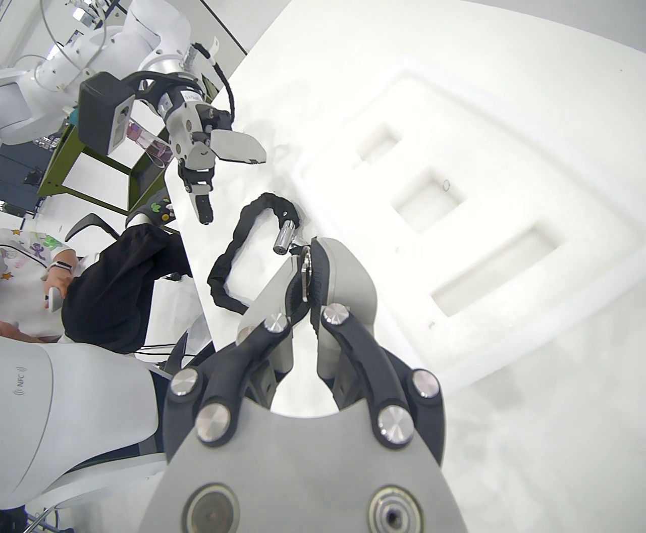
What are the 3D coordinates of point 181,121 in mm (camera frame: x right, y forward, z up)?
(-153, 273, 158)

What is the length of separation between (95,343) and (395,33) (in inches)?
33.03

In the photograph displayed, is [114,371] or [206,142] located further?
[114,371]

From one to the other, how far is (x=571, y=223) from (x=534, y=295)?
0.191ft

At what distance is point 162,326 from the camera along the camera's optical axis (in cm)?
139.0

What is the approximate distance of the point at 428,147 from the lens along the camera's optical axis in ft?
0.78

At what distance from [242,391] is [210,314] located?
0.38 m

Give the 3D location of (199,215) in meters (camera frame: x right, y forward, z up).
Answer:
(-0.157, 0.327, 0.058)

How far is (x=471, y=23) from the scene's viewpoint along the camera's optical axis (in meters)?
0.27

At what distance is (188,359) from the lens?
2.410 feet

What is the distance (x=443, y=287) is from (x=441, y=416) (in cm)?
15.9

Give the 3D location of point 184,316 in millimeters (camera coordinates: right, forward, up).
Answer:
(-702, 1299, -319)

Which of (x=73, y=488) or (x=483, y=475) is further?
(x=73, y=488)

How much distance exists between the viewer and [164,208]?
783mm

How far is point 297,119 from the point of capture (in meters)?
0.41

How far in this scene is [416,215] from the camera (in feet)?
0.75

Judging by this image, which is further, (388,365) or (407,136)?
(407,136)

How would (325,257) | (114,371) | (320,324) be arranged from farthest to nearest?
(114,371)
(325,257)
(320,324)

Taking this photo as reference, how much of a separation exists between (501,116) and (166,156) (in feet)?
3.87

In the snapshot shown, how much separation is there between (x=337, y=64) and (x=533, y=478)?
1.824 ft

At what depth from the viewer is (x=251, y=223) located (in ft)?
1.31

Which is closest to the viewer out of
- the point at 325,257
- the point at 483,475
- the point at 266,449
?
the point at 266,449

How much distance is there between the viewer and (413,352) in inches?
7.80
